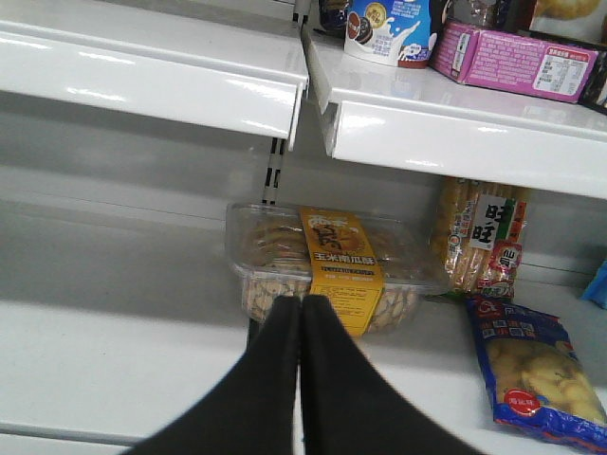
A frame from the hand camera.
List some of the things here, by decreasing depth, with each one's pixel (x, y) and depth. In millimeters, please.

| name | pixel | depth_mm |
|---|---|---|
| brown food package | [476, 234] | 604 |
| clear plastic food container | [266, 245] | 499 |
| bright blue package | [537, 384] | 458 |
| bright blue package | [402, 33] | 336 |
| pink box | [467, 54] | 312 |

